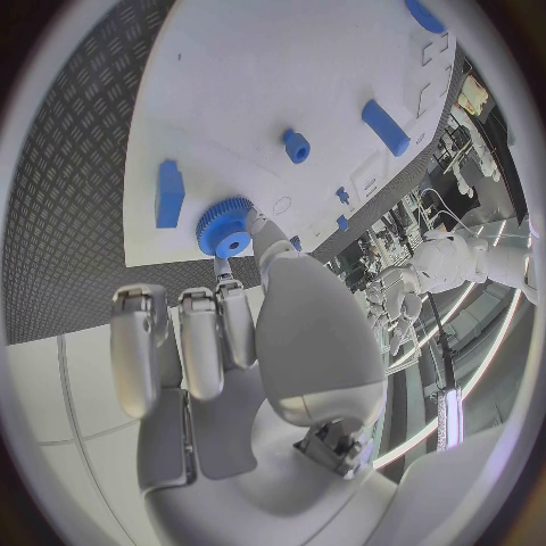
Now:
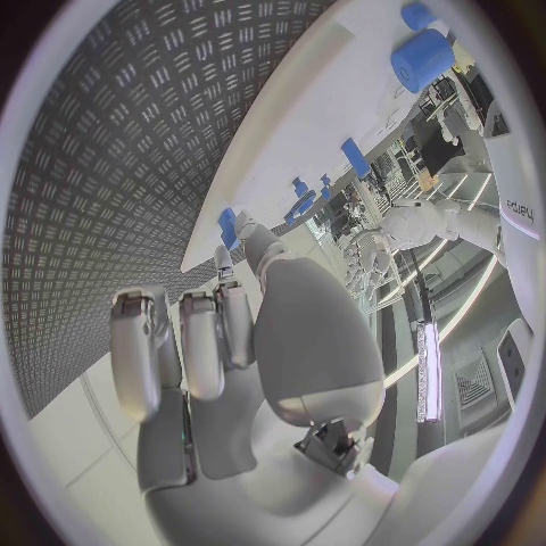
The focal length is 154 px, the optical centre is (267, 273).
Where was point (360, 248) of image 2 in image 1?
[384, 288]
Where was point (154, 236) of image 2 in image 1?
[99, 158]
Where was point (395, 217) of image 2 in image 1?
[429, 249]
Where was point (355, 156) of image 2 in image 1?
[384, 123]
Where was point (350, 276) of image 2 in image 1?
[372, 323]
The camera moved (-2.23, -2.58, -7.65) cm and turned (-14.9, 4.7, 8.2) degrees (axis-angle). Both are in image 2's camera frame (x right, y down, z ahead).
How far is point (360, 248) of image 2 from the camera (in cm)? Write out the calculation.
Match in image 1: (384, 288)
Lens distortion: too large to triangulate
Depth ≈ 34.8 cm
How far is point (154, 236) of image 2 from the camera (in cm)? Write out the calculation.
Match in image 1: (99, 158)
Lens distortion: too large to triangulate
Depth ≈ 10.2 cm
